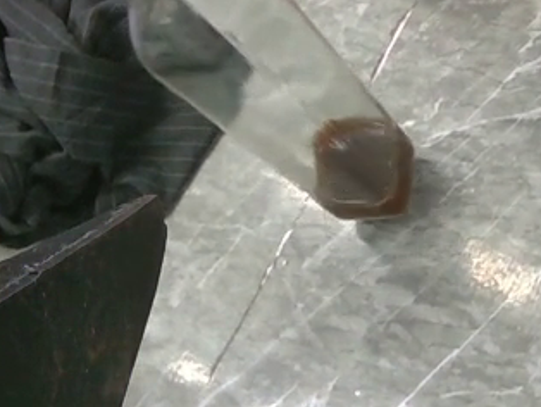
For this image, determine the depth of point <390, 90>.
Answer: ~459 mm.
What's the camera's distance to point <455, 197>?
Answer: ~415 mm.
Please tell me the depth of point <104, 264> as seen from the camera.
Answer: ~128 mm.
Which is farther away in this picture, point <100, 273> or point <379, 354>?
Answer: Point <379, 354>.
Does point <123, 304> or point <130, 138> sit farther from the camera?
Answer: Point <130, 138>.
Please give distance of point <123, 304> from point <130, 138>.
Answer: ~397 mm.
